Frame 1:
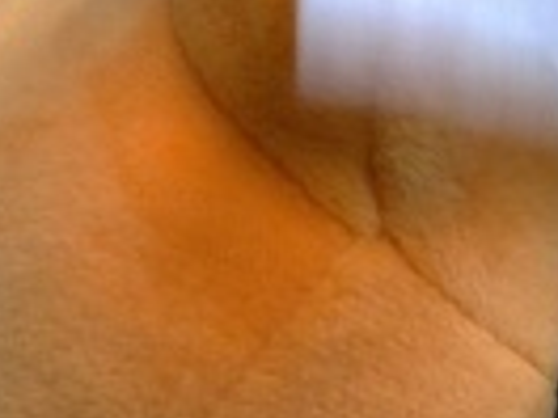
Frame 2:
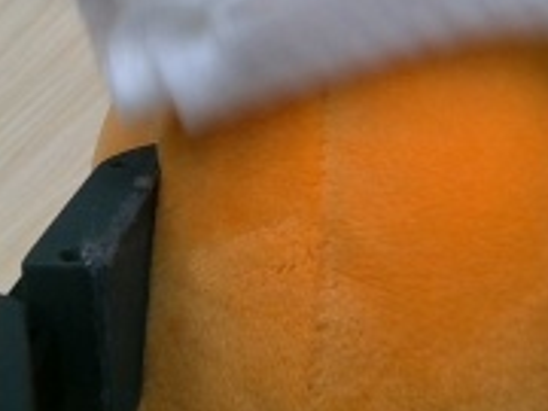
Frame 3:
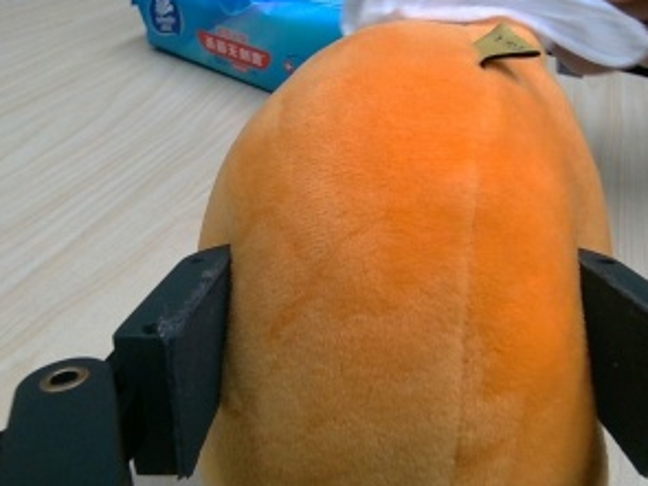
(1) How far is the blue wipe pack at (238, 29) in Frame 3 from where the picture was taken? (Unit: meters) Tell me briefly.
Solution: About 0.310 m from the camera.
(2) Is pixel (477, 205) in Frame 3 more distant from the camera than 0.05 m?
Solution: Yes
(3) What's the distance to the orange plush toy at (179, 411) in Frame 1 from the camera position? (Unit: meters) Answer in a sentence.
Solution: The camera is 0.069 m from the orange plush toy at (179, 411) in Frame 1.
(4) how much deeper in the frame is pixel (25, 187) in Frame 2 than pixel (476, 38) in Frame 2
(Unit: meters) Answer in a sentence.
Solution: Pixel (25, 187) in Frame 2 is farther by 0.146 m.
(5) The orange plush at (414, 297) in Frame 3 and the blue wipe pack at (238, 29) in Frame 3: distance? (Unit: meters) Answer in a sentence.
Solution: The distance is about 0.292 m.
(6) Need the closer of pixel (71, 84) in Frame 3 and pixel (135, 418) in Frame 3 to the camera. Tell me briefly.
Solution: pixel (135, 418) in Frame 3
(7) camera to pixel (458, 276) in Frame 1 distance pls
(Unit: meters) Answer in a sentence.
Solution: I'd say 0.074 m.
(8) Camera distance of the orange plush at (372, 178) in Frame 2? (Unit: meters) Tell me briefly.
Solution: Approximately 0.075 m.
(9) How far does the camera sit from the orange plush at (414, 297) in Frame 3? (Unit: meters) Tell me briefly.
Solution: Roughly 0.064 m.
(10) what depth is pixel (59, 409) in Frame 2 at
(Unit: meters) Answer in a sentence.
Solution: I'd say 0.074 m.
